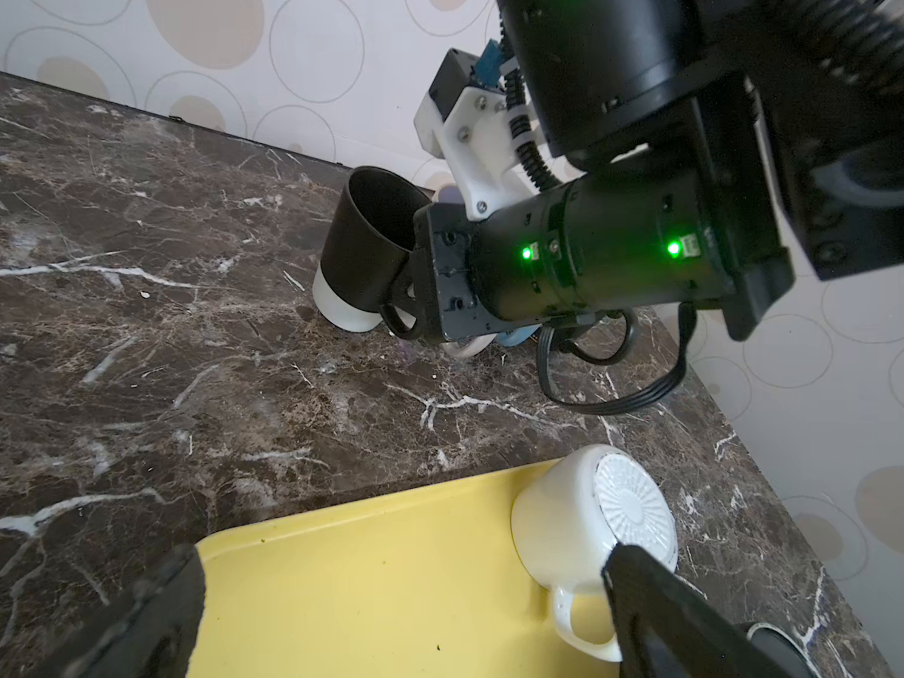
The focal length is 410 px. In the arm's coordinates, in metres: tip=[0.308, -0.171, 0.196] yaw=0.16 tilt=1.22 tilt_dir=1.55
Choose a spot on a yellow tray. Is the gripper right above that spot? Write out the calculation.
Yellow tray: pixel (382, 597)
Going straight down, the gripper lands at: (256, 657)
Error right in the image ≈ 0.073 m
Error up in the image ≈ 0.032 m
Image right, in the arm's axes = (cos(yaw), sin(yaw)) = (cos(0.16), sin(0.16)) = (0.987, 0.159)
Image up, in the arm's axes = (-sin(yaw), cos(yaw)) = (-0.159, 0.987)
Move = error right × image right + error up × image up = 0.073 × (0.987, 0.159) + 0.032 × (-0.159, 0.987) = (0.067, 0.043) m
New position = tip + move = (0.308, -0.171) + (0.067, 0.043) = (0.375, -0.128) m
Distance to move = √(0.067² + 0.043²) = 0.080 m
Lined up (within 0.02 m)? 0.080 ≥ 0.02, so no
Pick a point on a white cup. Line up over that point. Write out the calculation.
White cup: pixel (592, 506)
Going straight down, the gripper lands at: (256, 657)
Error right in the image ≈ 0.184 m
Error up in the image ≈ 0.073 m
Image right, in the arm's axes = (cos(yaw), sin(yaw)) = (cos(0.16), sin(0.16)) = (0.987, 0.159)
Image up, in the arm's axes = (-sin(yaw), cos(yaw)) = (-0.159, 0.987)
Move = error right × image right + error up × image up = 0.184 × (0.987, 0.159) + 0.073 × (-0.159, 0.987) = (0.170, 0.101) m
New position = tip + move = (0.308, -0.171) + (0.170, 0.101) = (0.478, -0.070) m
Distance to move = √(0.170² + 0.101²) = 0.198 m
Lined up already (within 0.02 m)? 0.198 ≥ 0.02, so no
